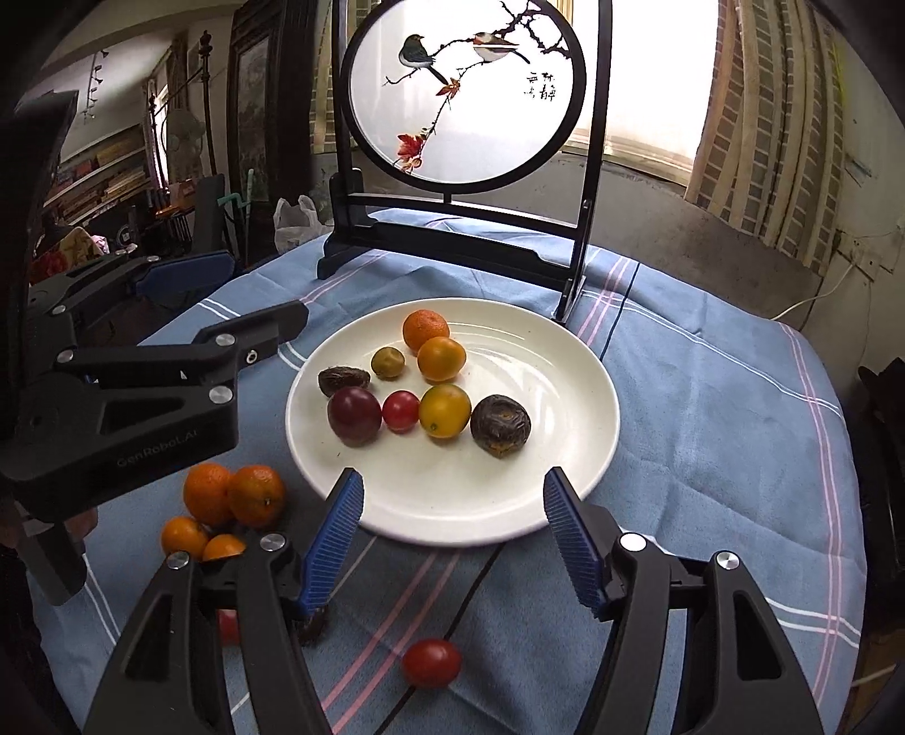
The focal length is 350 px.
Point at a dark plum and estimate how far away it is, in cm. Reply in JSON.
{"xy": [354, 417], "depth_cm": 23.3}
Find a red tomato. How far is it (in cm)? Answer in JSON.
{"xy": [431, 662], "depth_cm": 13.2}
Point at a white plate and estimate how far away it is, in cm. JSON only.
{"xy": [566, 362], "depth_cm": 30.0}
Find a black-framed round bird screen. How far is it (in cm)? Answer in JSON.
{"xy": [464, 96], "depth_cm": 28.8}
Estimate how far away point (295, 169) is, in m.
1.222
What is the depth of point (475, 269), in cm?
46.8
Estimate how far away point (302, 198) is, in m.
1.027
